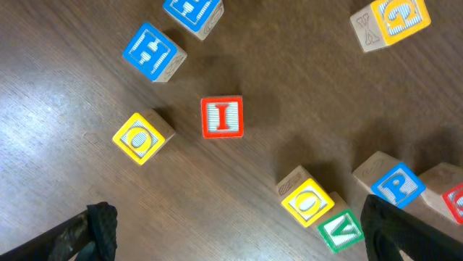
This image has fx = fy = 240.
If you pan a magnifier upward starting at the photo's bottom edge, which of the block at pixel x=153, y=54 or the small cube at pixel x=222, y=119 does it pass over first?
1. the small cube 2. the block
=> 1
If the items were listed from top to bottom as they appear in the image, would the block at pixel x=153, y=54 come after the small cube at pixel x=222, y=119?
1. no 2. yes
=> 1
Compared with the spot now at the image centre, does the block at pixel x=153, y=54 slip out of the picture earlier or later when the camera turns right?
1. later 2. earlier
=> 2
